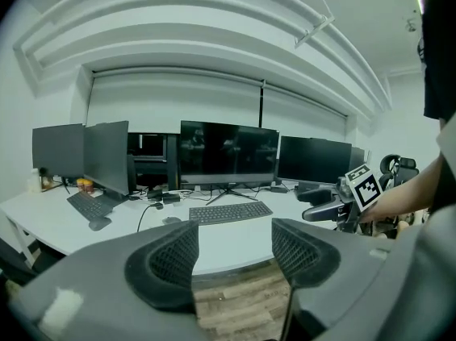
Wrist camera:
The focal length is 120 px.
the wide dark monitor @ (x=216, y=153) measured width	35.0 cm.
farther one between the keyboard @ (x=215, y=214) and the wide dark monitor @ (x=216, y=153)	The wide dark monitor.
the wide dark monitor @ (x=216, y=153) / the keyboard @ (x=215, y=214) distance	33.3 cm.
